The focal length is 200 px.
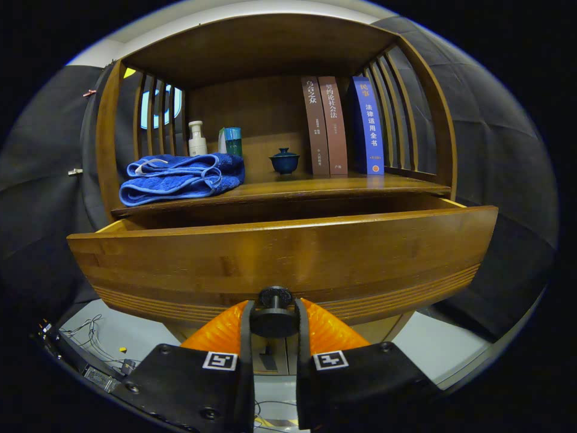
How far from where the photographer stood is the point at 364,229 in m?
0.14

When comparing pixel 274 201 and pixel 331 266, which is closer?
pixel 331 266

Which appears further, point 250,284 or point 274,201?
point 274,201

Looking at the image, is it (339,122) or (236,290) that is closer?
(236,290)

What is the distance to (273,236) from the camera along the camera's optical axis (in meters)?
0.14

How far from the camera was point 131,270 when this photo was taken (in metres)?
0.14

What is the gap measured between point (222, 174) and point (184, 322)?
0.23m

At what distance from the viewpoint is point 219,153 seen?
262 millimetres

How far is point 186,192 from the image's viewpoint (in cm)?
23.1

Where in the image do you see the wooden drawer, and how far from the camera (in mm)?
[284,261], 142 mm

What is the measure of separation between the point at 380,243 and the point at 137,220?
1.141ft

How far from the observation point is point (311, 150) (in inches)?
14.94

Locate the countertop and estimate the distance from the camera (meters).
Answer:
(308, 187), 0.240 meters

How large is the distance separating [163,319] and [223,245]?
137mm

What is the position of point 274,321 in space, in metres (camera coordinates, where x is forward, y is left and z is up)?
(0.110, 0.008, -0.077)

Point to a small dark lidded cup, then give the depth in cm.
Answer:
[284, 161], 42.3 cm

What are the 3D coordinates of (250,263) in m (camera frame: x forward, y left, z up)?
(0.141, 0.028, -0.040)

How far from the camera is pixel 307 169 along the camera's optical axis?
0.53 meters

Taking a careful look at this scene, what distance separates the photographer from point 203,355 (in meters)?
0.06

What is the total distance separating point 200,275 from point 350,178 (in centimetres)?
28.0

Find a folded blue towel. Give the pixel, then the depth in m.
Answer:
[180,176], 0.232 m
